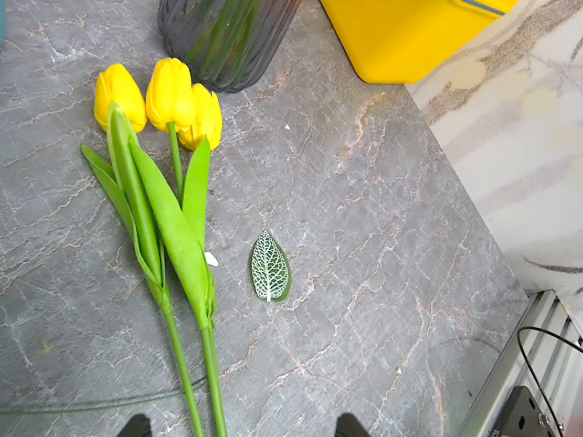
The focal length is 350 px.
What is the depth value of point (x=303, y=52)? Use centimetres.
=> About 42.1 cm.
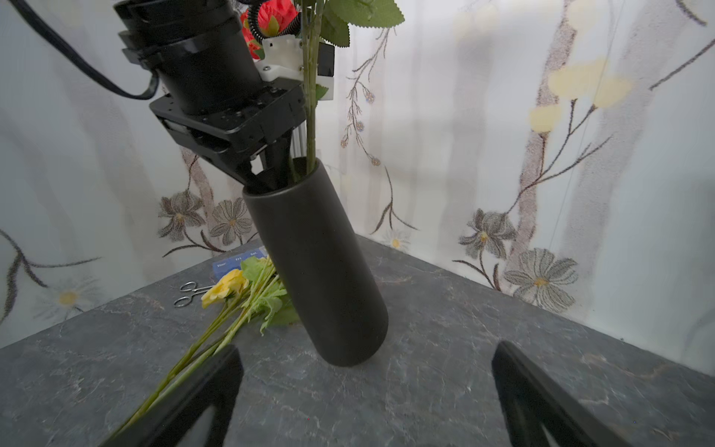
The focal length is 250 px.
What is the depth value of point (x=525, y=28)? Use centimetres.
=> About 35.9 cm.
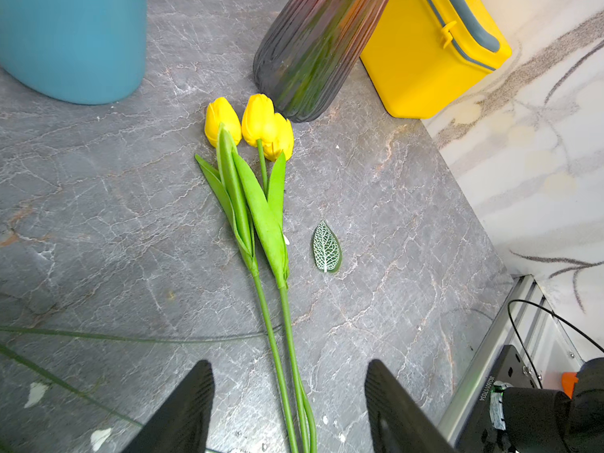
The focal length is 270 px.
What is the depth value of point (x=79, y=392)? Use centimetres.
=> About 14.5 cm.
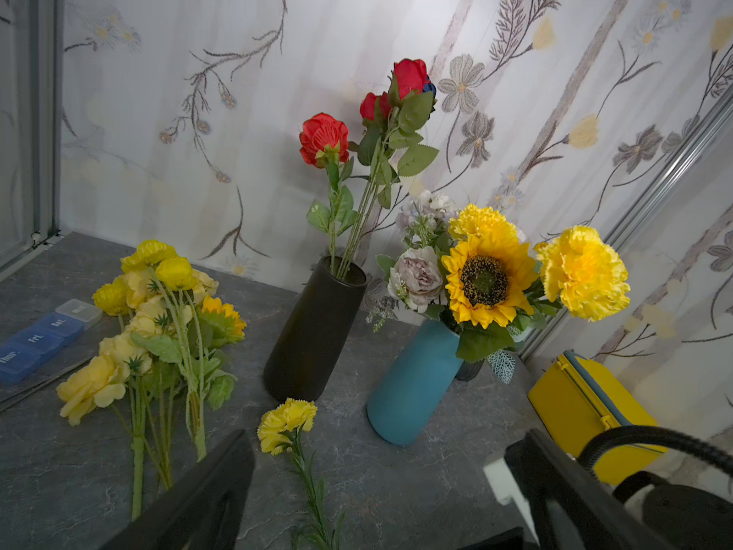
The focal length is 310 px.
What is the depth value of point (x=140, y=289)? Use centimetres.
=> About 41.4 cm.
